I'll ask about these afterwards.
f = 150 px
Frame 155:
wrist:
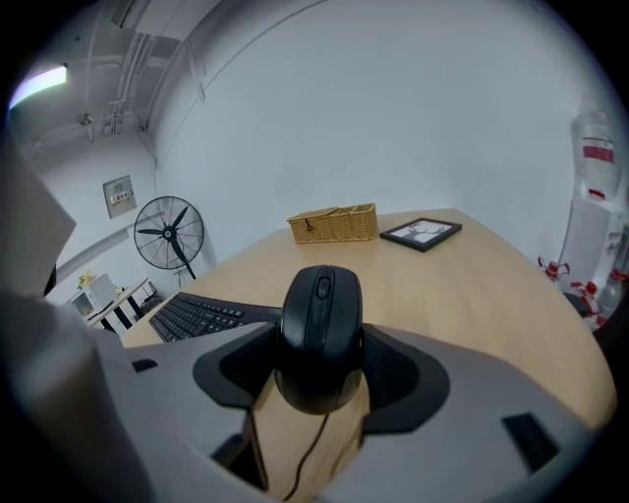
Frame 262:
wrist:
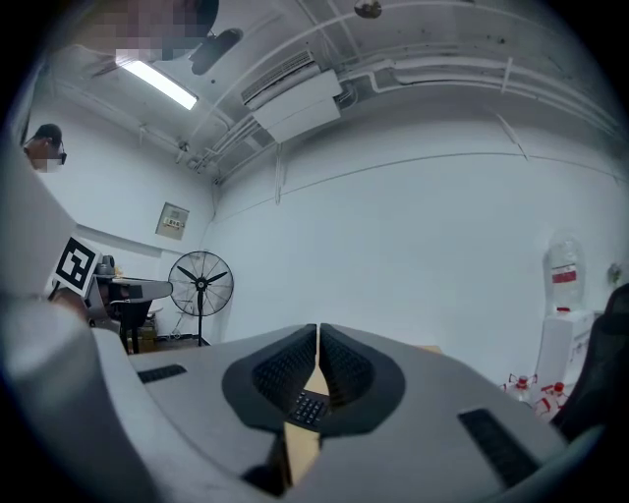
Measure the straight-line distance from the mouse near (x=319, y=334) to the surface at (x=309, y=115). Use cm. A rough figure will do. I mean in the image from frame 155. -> 86 centimeters.
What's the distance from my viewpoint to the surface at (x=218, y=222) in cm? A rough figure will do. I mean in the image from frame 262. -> 224 centimeters.
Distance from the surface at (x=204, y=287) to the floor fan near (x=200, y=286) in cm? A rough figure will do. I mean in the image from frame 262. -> 6 centimeters.
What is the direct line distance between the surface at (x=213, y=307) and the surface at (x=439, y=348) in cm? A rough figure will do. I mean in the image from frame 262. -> 214 centimeters.
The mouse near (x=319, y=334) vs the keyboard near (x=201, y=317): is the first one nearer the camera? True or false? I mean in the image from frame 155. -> True.
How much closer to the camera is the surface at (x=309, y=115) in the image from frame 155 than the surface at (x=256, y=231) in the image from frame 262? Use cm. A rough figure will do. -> 109 centimeters.
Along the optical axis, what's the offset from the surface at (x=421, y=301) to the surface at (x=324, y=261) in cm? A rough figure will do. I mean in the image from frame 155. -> 19 centimeters.
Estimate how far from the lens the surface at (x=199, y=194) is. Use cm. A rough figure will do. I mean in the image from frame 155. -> 117 centimeters.
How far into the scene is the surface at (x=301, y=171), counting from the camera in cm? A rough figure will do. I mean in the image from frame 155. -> 72 centimeters.
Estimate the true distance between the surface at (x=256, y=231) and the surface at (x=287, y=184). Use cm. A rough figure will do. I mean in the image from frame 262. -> 66 centimeters.
